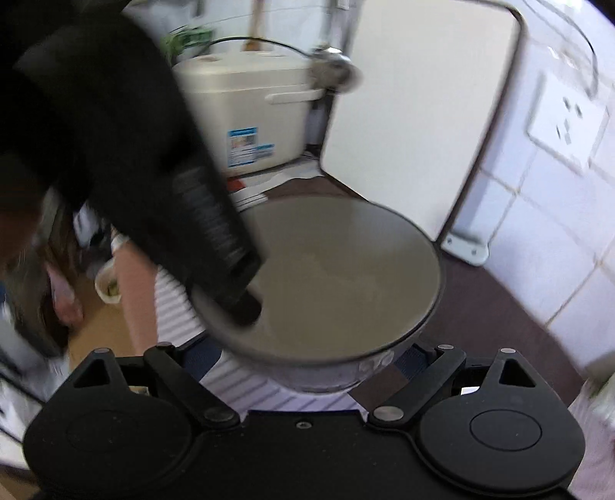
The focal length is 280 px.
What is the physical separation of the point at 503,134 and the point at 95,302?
1527 mm

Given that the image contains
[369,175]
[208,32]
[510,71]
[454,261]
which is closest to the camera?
[510,71]

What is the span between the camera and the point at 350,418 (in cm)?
5.7

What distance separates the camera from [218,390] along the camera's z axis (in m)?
0.218

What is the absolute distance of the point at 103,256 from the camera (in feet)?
4.112

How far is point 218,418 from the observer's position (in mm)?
54

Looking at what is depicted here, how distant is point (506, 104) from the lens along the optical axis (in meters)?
0.230

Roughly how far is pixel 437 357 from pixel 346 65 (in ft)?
1.415

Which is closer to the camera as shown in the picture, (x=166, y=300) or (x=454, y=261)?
(x=166, y=300)

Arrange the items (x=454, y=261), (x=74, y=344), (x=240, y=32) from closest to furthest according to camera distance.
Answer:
(x=454, y=261) < (x=240, y=32) < (x=74, y=344)

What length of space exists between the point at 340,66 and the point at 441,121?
184mm

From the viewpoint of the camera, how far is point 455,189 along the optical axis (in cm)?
30.2

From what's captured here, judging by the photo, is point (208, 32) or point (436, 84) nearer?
point (436, 84)

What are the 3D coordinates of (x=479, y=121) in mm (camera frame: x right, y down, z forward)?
(202, -166, 246)

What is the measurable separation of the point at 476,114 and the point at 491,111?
19mm

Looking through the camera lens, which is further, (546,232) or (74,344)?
(74,344)

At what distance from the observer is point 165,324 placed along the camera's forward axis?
0.258 metres

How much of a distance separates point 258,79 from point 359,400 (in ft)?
1.404

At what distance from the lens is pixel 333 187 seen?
0.455m

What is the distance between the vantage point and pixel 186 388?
0.213ft

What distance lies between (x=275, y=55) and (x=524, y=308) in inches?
22.17

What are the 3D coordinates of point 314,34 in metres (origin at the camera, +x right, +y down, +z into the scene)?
(0.022, -0.447, 0.411)

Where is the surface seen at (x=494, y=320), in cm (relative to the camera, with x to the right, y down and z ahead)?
(23.7, 6.6, 28.9)
